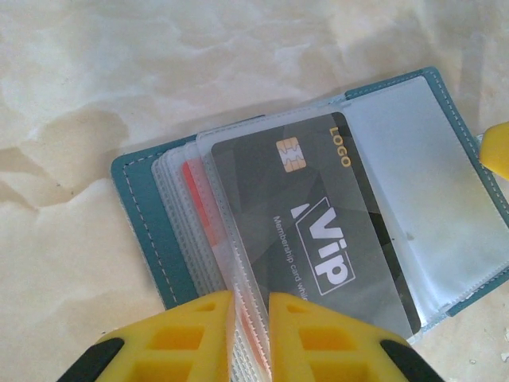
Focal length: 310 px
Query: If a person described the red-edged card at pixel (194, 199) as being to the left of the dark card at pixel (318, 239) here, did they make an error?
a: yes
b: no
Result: b
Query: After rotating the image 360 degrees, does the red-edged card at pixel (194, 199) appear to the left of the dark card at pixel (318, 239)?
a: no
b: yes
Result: b
